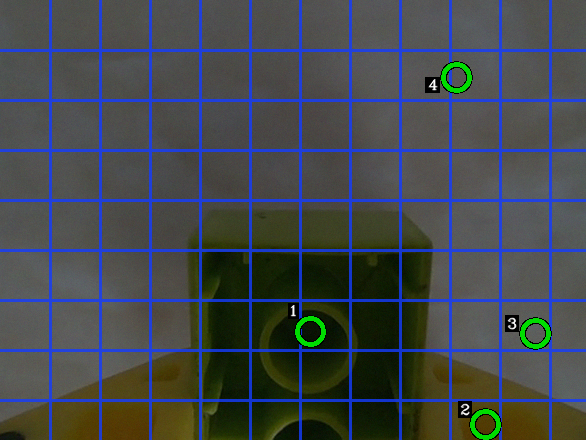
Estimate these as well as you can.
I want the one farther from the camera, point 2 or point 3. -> point 3
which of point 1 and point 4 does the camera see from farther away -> point 4
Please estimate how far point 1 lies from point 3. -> roughly 10.9 centimeters
